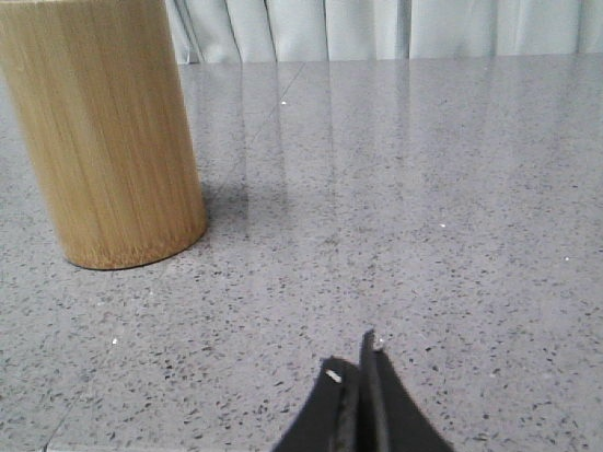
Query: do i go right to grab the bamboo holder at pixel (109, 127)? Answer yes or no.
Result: no
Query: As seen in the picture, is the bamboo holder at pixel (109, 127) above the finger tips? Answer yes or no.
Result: yes
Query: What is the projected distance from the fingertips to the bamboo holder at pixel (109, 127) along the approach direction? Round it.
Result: 16 cm
